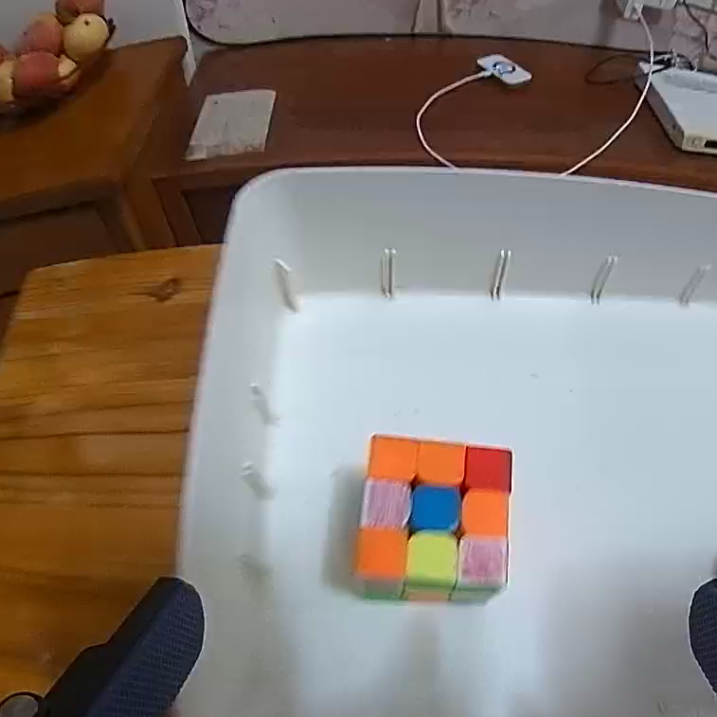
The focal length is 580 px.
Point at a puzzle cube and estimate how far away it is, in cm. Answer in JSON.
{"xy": [431, 541], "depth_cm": 19.9}
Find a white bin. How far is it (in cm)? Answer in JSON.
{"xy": [705, 408], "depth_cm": 29.5}
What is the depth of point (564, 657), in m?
0.235
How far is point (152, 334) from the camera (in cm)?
29.1
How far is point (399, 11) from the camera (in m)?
0.893
